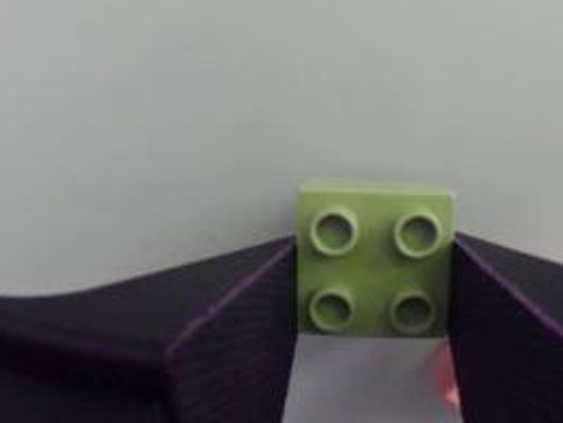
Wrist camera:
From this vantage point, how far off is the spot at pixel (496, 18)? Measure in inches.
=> about 4.3 in
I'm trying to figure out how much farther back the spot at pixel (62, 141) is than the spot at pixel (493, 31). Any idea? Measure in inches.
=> about 1.1 in
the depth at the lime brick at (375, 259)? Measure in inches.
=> about 4.2 in
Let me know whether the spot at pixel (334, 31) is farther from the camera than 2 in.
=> yes
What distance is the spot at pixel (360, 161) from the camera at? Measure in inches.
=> about 4.8 in
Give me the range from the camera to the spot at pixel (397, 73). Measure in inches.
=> about 4.6 in
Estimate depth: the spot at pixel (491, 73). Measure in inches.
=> about 4.4 in
